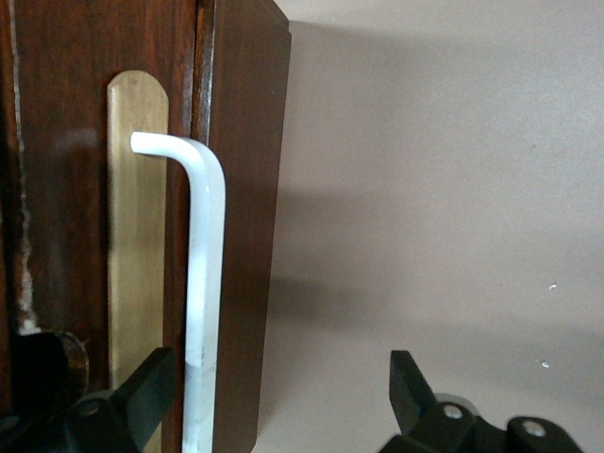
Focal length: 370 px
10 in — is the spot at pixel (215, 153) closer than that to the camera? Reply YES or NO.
YES
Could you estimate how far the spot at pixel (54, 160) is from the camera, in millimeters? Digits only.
102
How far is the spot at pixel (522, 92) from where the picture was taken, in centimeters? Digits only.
22.5
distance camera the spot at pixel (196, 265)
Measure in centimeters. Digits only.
12.8
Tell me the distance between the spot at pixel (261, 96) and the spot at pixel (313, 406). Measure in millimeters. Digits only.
241
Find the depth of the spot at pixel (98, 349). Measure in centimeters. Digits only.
12.9
